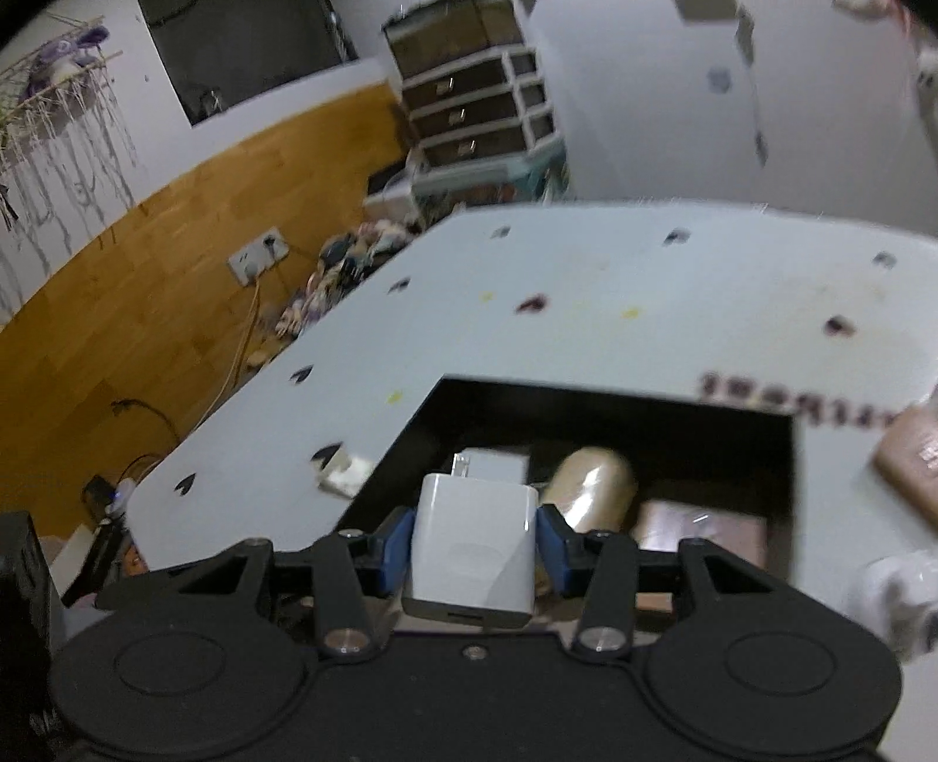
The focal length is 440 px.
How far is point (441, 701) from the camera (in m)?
0.04
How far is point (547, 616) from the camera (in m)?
0.19
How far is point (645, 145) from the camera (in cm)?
91.2
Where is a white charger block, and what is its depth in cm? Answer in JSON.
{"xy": [473, 530], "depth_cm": 12.3}
